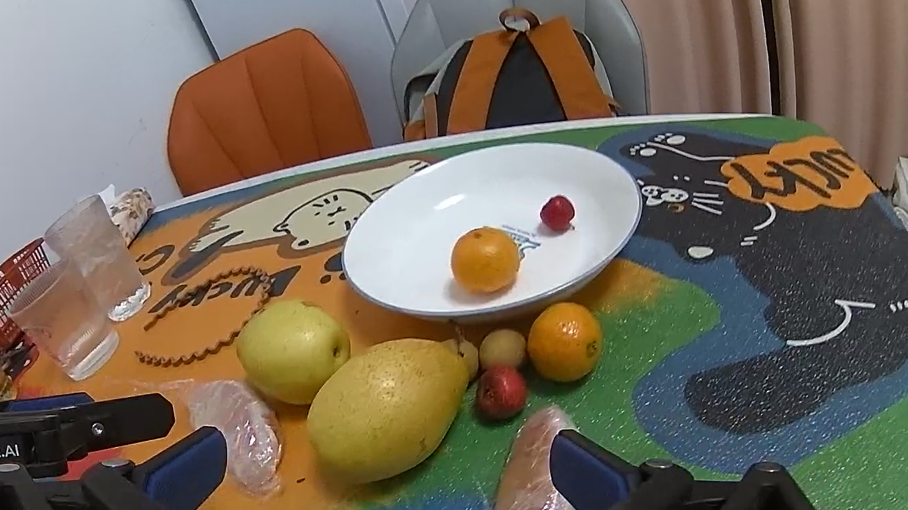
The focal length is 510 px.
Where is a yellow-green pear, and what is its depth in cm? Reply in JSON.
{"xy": [292, 359], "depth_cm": 27.5}
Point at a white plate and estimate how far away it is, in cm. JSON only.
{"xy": [419, 263], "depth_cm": 36.3}
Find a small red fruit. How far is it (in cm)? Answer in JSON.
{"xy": [556, 213], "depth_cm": 32.9}
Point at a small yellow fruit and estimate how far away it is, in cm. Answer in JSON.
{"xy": [502, 348], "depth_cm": 25.7}
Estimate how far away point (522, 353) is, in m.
0.257
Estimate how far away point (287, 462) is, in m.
0.275
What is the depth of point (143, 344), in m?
0.441
